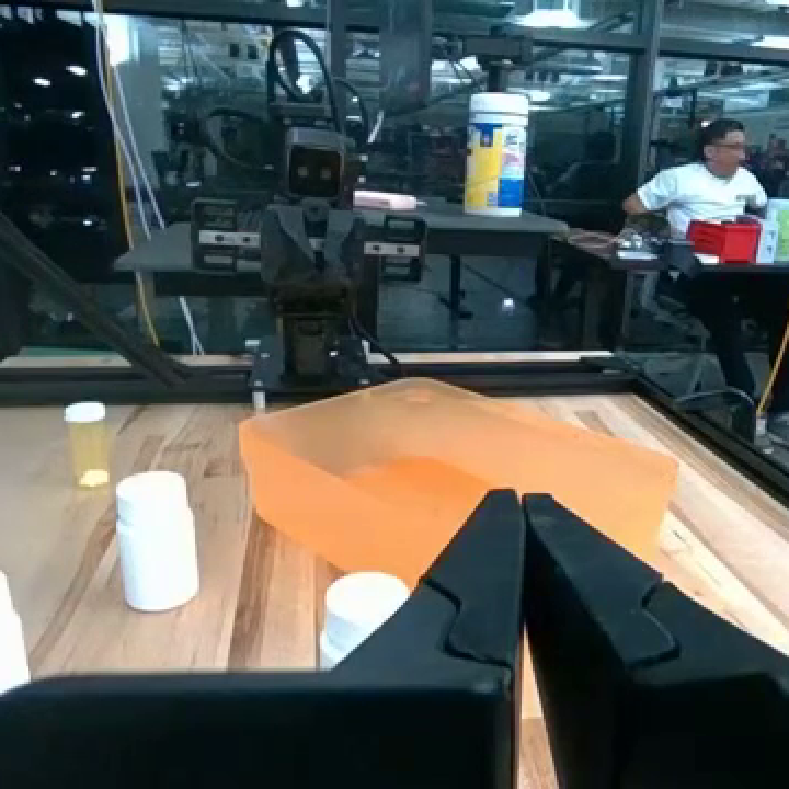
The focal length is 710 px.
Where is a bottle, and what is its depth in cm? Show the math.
Location: (158, 538)
Edges: (154, 471), (160, 609)
Apparent size = √((160 - 154)² + (609 - 471)²) = 138 px
Actual size ≈ 8.0 cm
Distance from the camera = focal length · actual size / apparent size = 710 · 8.0 / 138 = 41.2 cm
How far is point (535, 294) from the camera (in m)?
3.390
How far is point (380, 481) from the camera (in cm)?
57.8
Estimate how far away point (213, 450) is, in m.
0.622
